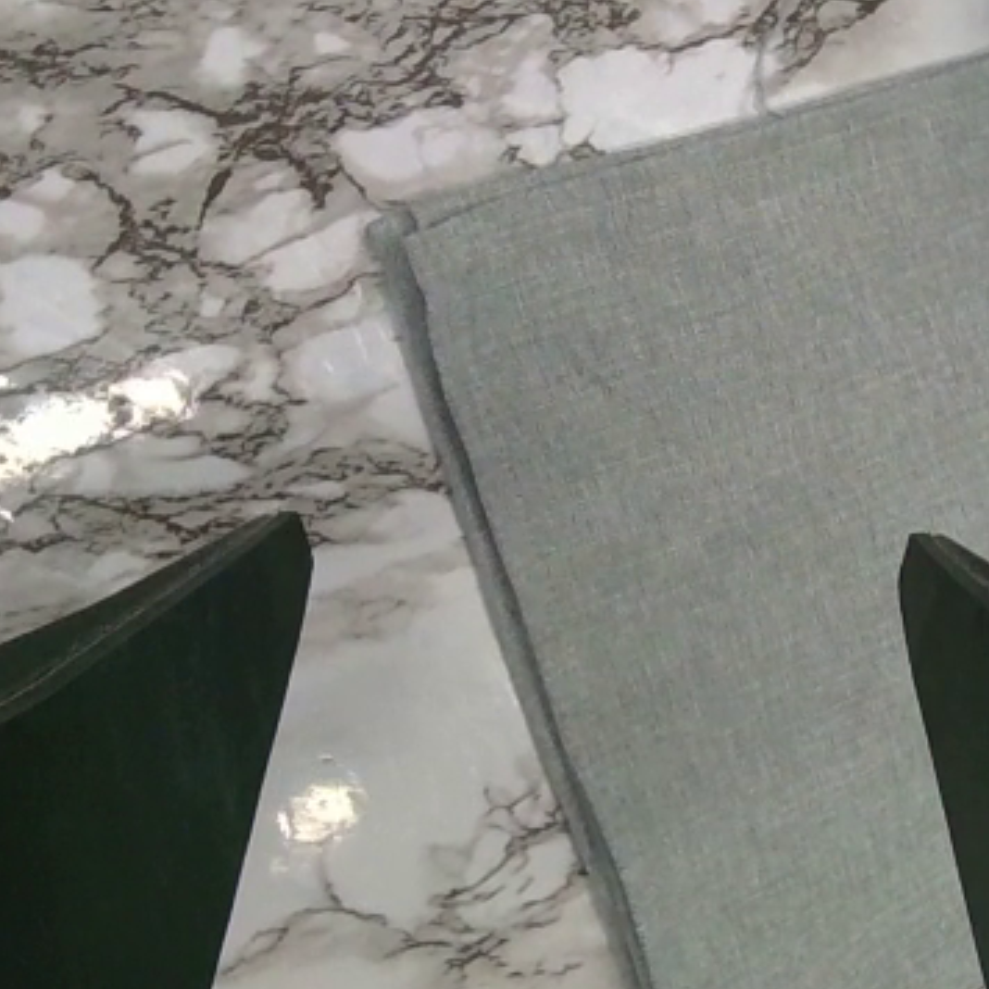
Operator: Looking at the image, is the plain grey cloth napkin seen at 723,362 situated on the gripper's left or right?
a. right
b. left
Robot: a.
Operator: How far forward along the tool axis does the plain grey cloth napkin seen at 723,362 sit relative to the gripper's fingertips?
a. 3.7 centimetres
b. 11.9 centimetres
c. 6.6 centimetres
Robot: b.
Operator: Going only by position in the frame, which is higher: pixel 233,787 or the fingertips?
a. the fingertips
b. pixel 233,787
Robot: a.
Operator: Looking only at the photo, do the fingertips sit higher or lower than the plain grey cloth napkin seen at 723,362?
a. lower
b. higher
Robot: a.
